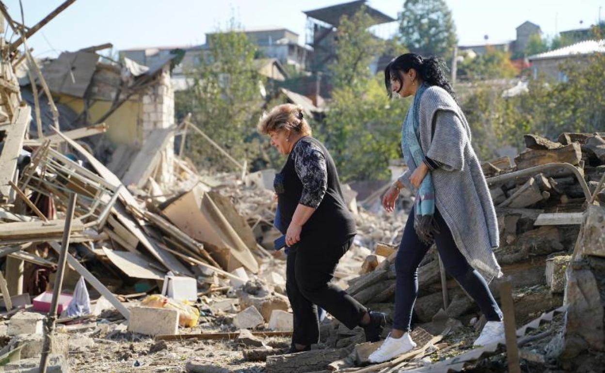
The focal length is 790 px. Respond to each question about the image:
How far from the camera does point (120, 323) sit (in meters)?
7.45

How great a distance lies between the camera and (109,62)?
19109mm

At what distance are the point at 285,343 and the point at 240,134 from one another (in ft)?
79.5

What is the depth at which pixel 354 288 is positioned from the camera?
593 cm

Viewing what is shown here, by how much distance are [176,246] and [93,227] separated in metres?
1.23

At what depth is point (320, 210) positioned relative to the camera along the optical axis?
197 inches

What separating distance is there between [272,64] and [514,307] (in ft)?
149

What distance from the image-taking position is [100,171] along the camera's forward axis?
10.5 m

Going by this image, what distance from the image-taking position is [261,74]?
34406 millimetres

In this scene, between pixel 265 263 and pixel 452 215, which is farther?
pixel 265 263

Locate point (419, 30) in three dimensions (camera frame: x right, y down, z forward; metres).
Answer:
(9.64, -12.87, 64.88)

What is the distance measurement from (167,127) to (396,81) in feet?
47.9

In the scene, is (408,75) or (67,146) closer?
(408,75)

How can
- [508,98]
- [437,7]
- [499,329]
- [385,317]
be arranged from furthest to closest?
[437,7]
[508,98]
[385,317]
[499,329]

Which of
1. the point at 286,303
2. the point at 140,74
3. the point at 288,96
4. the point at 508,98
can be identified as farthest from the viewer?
the point at 288,96

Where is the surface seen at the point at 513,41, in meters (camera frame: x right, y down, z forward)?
(20.08, -13.77, 74.94)

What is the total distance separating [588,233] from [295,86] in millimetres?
43905

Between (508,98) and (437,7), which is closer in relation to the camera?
(508,98)

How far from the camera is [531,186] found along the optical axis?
19.4 feet

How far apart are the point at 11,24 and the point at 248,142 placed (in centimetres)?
2300

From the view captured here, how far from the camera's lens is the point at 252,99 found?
31812 mm

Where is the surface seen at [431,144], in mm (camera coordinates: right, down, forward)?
(703, -231, 4285)

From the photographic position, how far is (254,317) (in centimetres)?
728
